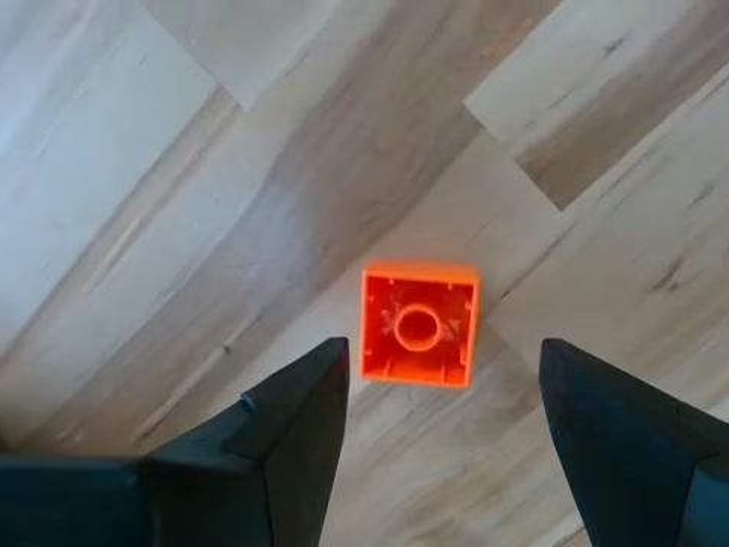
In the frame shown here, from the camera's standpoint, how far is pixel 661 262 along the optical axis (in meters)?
0.141

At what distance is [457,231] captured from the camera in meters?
0.150

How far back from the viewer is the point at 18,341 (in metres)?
0.187

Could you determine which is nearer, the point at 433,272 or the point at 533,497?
the point at 433,272

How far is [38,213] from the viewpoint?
0.571 ft

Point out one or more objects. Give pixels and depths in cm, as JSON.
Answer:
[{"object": "red-orange block", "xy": [419, 322], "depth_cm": 14.1}]

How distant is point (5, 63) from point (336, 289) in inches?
4.97

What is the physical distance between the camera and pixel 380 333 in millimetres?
143

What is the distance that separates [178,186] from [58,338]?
7.4cm

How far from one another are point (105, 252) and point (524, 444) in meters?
0.156

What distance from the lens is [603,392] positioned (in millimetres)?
76

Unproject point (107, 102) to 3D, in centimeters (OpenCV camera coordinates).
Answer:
(-8.0, -5.4, 16.2)

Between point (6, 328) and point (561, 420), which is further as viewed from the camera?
point (6, 328)

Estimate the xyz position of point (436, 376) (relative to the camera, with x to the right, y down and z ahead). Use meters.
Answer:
(0.021, 0.029, 0.140)

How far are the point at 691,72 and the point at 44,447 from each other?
25.4cm

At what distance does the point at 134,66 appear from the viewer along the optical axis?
0.517 feet

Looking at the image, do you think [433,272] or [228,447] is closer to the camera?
[228,447]

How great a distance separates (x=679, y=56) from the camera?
0.424 feet
